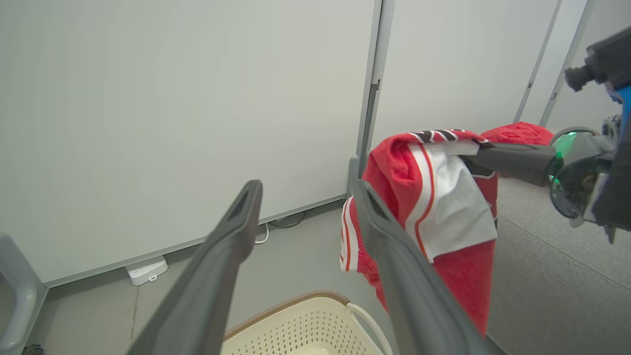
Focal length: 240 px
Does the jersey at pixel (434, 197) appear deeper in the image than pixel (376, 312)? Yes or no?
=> no
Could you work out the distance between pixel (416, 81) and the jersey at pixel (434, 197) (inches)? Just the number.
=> 33.1
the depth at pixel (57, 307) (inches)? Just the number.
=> 22.3
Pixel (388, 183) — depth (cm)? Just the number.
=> 18.0
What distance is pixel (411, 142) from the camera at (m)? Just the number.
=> 0.178
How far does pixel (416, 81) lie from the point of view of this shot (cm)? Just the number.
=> 87.8
